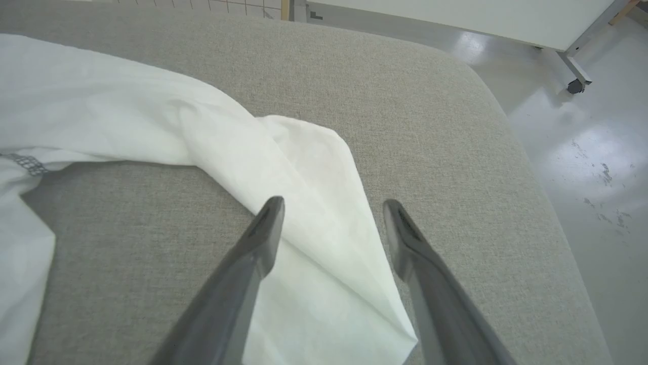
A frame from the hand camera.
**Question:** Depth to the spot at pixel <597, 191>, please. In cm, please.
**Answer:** 72.6 centimeters.

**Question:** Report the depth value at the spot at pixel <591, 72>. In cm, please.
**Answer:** 107.3 centimeters.

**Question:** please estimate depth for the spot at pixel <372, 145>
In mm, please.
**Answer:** 203 millimeters.

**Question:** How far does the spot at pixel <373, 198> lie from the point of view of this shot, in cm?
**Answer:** 17.8 centimeters.

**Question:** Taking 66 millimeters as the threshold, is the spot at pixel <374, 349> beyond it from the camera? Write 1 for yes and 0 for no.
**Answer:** 1

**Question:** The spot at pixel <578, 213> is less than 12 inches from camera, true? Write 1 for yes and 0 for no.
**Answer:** 0

